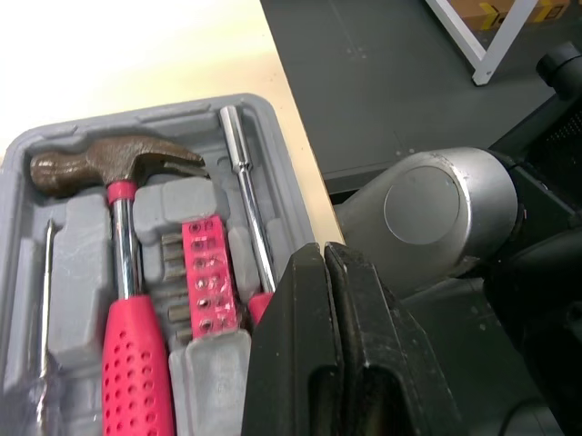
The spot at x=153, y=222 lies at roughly 144 millimetres from the camera.
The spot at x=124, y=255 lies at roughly 138 millimetres from the camera.
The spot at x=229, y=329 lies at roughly 126 millimetres from the camera.
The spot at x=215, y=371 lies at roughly 118 millimetres from the camera.
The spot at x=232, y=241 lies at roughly 142 millimetres from the camera.
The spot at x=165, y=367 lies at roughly 121 millimetres from the camera.
